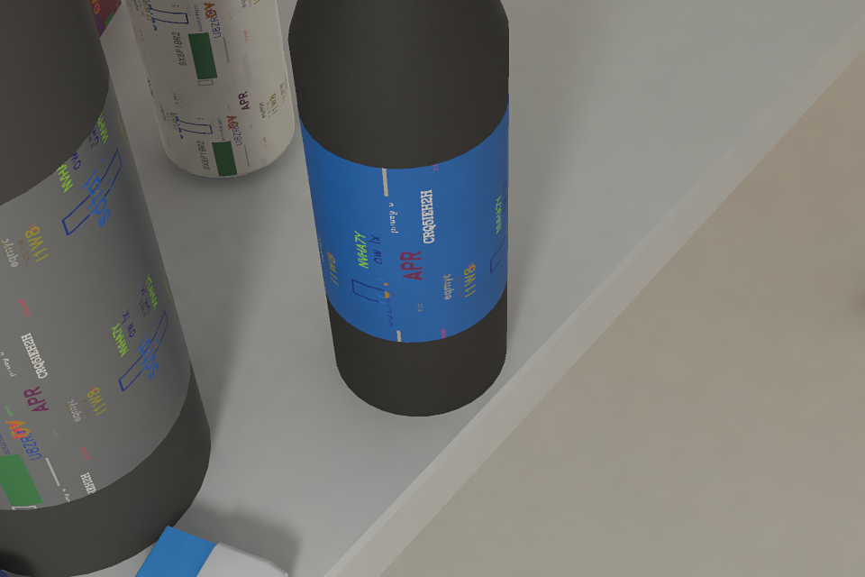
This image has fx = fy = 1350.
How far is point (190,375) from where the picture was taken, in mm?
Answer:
417
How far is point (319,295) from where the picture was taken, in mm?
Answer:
488
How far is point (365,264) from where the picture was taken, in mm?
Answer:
398
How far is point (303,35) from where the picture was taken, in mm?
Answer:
353
